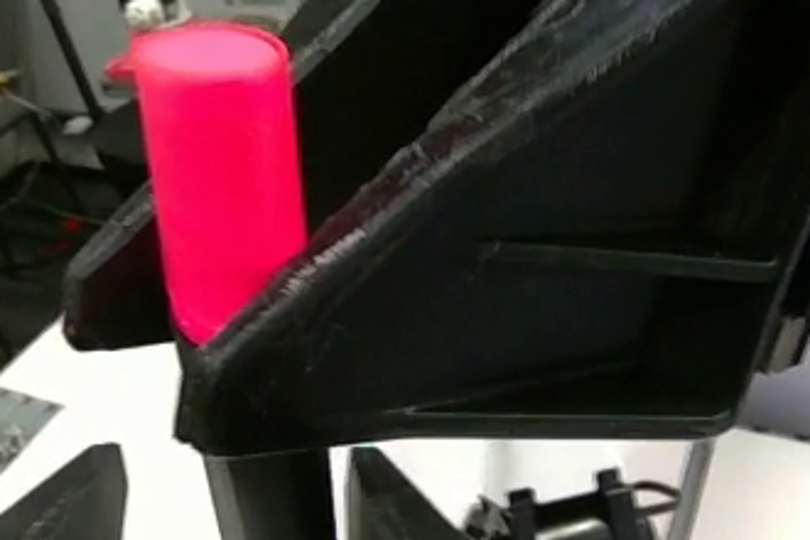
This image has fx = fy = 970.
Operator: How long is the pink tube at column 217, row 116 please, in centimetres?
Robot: about 3.1 cm
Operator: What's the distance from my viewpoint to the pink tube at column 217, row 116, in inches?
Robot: about 4.0 in
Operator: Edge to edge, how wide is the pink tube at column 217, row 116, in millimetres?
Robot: about 16 mm
